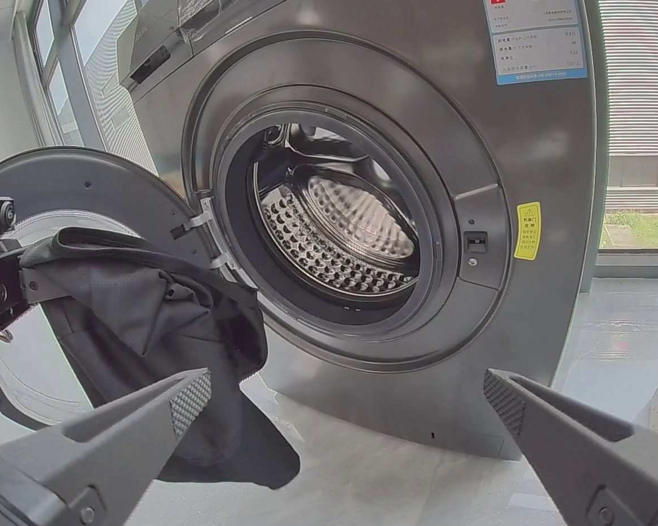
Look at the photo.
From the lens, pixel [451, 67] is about 6.9 inches away.
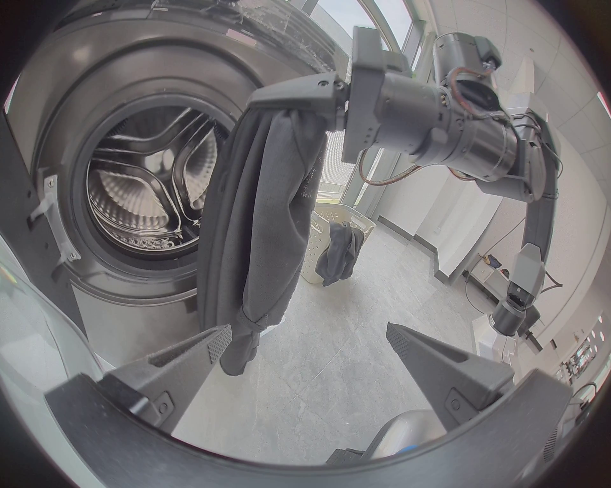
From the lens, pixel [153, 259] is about 10.4 inches away.
